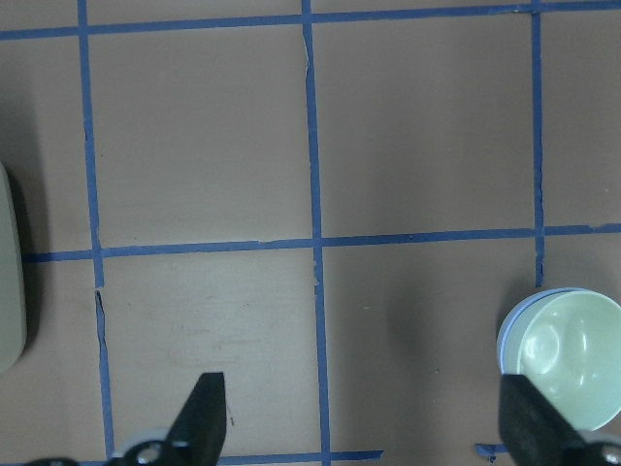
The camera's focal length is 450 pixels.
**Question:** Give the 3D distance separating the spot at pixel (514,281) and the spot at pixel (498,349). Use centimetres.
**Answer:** Around 7.8 centimetres, point to point.

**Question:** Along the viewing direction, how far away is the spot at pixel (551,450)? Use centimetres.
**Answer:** 11.3 centimetres.

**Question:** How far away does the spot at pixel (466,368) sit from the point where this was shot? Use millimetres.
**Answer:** 500 millimetres, roughly.

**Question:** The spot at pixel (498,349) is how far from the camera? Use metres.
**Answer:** Somewhere near 0.470 metres.

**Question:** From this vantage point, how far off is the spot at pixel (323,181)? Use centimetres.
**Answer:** The camera is 48.9 centimetres from the spot at pixel (323,181).

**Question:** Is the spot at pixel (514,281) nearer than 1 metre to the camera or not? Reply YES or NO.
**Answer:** YES

